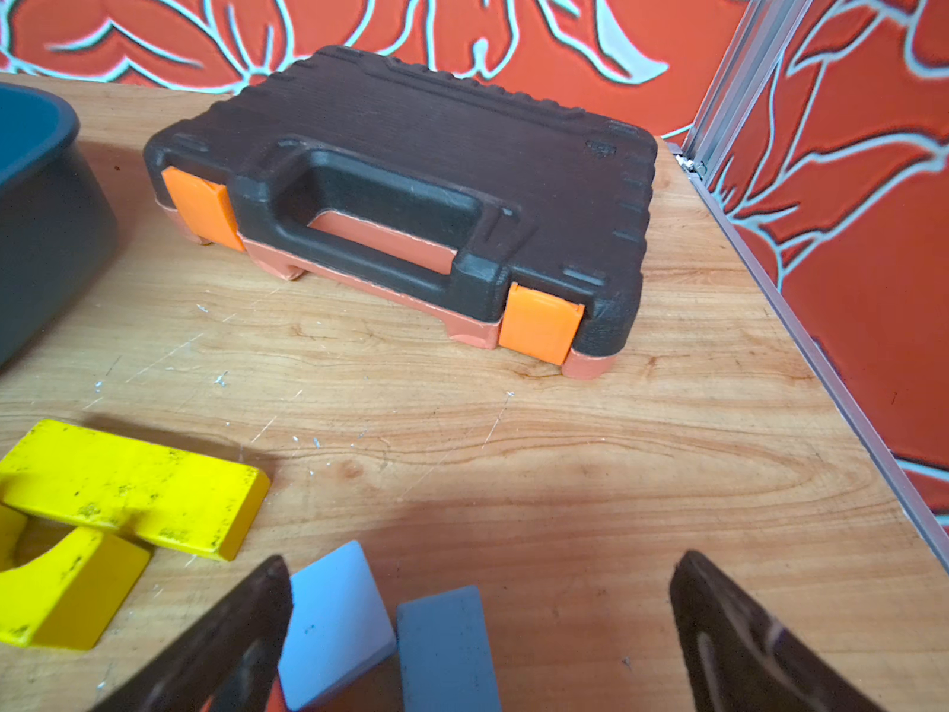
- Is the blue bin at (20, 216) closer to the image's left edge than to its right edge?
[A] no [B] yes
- B
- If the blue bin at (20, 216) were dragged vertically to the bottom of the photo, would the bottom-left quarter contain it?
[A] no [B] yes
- B
